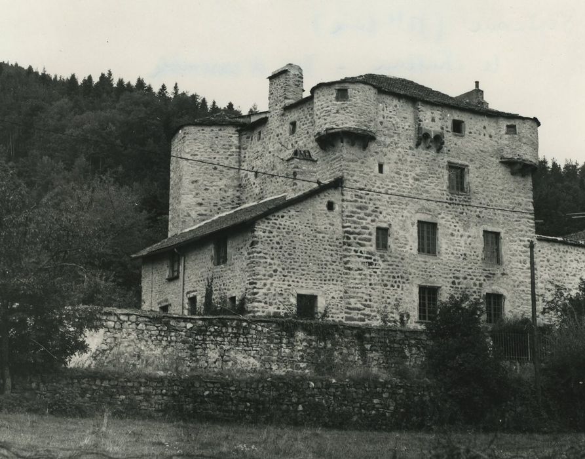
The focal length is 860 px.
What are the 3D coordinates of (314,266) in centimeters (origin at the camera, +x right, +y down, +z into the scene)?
(85, 141, 3284)

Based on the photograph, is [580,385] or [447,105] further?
[447,105]

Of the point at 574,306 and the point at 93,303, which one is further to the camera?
the point at 574,306

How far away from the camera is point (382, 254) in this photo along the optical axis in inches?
1364

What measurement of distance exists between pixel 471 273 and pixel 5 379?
22.0m

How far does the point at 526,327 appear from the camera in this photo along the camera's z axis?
105ft

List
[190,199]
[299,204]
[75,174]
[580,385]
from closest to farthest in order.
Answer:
[580,385]
[299,204]
[190,199]
[75,174]

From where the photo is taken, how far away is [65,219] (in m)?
21.7

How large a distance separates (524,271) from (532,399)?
37.9 feet

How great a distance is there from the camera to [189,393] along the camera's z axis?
889 inches

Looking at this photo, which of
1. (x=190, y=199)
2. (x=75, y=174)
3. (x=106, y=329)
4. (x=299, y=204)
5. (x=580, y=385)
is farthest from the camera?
(x=75, y=174)

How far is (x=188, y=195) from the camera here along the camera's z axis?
40625 millimetres

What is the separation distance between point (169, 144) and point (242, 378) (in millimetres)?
55688

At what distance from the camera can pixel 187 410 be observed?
879 inches

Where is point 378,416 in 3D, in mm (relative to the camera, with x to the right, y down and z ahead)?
(2504, 5416, 24953)

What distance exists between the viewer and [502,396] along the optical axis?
26484mm

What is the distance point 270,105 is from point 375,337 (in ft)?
50.0

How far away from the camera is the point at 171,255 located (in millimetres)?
38281

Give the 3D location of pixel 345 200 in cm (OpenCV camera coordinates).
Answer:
(209, -112, 3400)

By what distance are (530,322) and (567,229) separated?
3286 cm

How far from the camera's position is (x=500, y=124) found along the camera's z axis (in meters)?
38.9

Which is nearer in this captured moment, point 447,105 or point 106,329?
point 106,329

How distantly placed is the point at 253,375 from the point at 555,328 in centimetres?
1577
